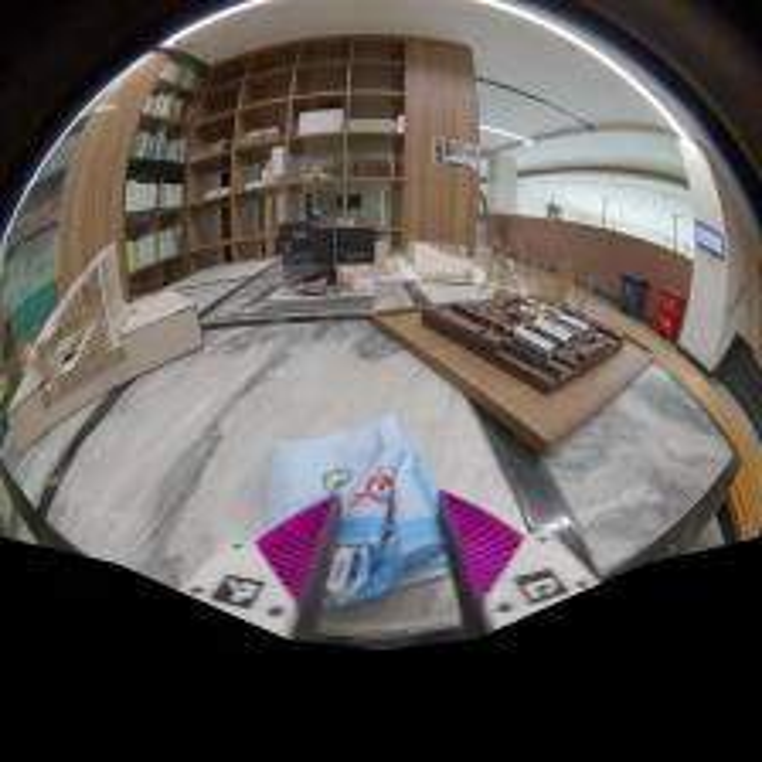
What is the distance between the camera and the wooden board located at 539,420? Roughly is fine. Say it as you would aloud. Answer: Twelve inches
